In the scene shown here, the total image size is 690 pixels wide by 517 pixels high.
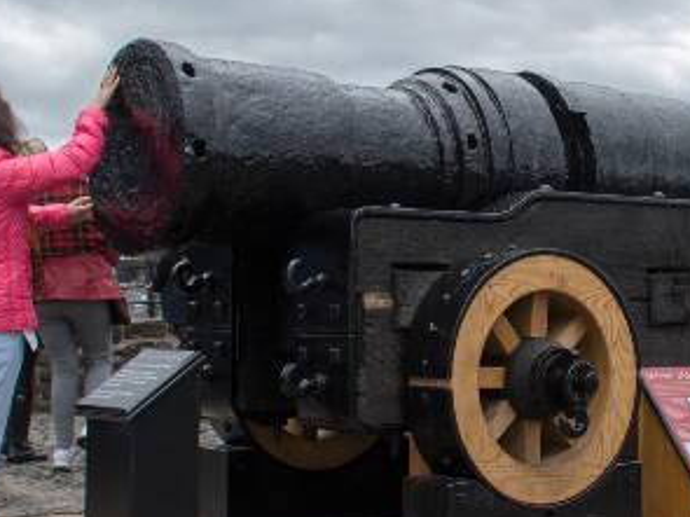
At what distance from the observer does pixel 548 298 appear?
5034mm

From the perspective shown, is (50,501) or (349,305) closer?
(349,305)

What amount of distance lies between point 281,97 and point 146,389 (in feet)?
3.49

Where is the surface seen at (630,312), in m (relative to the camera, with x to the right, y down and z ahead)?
(1.09, 0.21, 5.37)

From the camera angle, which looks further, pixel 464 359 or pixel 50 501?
pixel 50 501

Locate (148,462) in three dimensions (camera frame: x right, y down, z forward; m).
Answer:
(-0.63, 0.66, 4.63)

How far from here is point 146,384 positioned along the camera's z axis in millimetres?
4686

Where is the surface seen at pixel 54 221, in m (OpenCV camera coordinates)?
(-1.04, -0.14, 5.13)

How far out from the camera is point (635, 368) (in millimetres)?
5163

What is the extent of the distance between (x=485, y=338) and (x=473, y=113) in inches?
37.8

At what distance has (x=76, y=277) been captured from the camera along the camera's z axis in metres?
7.25

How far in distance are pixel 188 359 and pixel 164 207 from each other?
0.52 meters

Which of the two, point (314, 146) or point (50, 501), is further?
point (50, 501)

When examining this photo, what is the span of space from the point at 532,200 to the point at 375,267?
2.39ft

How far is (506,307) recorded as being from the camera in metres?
4.78

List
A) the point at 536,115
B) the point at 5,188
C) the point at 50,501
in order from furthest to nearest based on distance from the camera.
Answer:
1. the point at 50,501
2. the point at 536,115
3. the point at 5,188

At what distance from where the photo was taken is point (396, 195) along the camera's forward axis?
16.4 feet

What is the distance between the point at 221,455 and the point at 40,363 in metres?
5.62

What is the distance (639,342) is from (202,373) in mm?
1693

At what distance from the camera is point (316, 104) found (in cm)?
482

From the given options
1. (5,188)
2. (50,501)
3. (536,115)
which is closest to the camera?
(5,188)

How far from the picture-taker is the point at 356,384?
4.64 m

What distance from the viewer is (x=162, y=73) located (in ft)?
15.0
